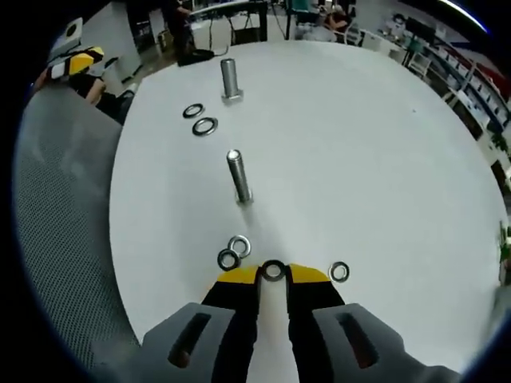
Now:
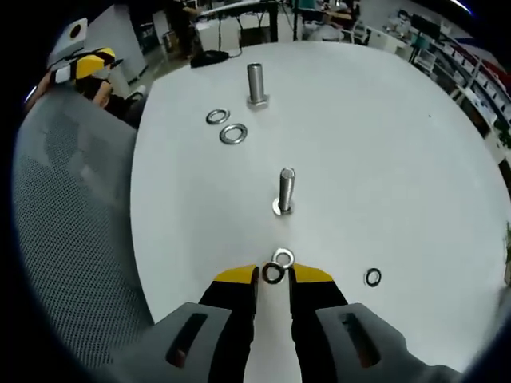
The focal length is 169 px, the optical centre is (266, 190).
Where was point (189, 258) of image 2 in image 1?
[155, 243]
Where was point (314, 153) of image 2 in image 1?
[281, 143]
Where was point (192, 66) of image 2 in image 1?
[179, 64]
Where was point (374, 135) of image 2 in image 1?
[349, 127]
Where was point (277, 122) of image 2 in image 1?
[249, 115]
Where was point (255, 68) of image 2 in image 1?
[227, 63]
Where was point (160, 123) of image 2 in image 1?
[143, 118]
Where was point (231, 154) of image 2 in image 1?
[202, 145]
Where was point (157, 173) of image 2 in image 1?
[135, 164]
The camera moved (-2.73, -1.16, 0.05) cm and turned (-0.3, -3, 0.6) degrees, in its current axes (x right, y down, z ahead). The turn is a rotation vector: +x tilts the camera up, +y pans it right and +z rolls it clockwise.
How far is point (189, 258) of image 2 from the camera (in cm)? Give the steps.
In image 1: (155, 243)
Lens distortion: too large to triangulate
Depth by eye: about 13.6 cm
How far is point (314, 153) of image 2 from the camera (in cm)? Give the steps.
In image 1: (281, 143)
Lens distortion: small
Corrected for the turn = (281, 143) rotated by (0.3, 3, -0.6) degrees = (289, 142)
Parallax in x = 289 - 314 = -25 px
Pixels from centre = 289 - 266 = 23 px
Depth = (focal length * move right - pixels from centre * move ahead) / parallax = (169 * (-2.73) - 23 * 0.05) / (-25) = (-461.37 - 1.15) / (-25) = -462.52 / (-25) = 18.5 cm
